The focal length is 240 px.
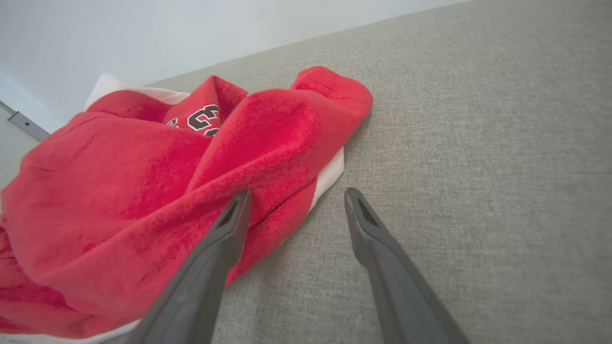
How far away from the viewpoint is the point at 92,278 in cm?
9.8

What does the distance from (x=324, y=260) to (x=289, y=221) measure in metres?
0.026

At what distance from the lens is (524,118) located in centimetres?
11.8

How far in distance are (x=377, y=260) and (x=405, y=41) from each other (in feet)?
0.697

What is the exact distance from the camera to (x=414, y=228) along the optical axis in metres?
0.107

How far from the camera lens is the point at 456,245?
3.85 inches

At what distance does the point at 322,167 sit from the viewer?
130 mm

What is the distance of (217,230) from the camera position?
8.6 centimetres

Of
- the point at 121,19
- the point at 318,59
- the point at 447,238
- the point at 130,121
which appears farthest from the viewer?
the point at 121,19

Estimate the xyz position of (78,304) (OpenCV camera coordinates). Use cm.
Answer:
(-11.3, 5.7, 11.1)

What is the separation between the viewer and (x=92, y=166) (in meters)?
0.127

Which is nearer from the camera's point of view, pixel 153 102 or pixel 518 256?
pixel 518 256

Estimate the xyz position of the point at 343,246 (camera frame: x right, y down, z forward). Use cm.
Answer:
(1.8, 2.8, 11.4)

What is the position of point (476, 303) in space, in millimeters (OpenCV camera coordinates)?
(63, 42, 85)

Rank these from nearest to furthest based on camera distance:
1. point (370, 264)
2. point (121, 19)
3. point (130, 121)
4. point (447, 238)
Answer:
1. point (370, 264)
2. point (447, 238)
3. point (130, 121)
4. point (121, 19)

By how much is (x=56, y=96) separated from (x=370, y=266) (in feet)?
3.731

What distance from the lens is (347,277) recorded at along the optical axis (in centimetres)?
10.6

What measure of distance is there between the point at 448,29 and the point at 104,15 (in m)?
0.687

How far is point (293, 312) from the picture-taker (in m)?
0.107

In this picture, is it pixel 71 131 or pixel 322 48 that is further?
pixel 322 48

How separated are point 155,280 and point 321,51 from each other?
25.8 cm

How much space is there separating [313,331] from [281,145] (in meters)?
0.087

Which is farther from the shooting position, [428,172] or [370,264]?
[428,172]
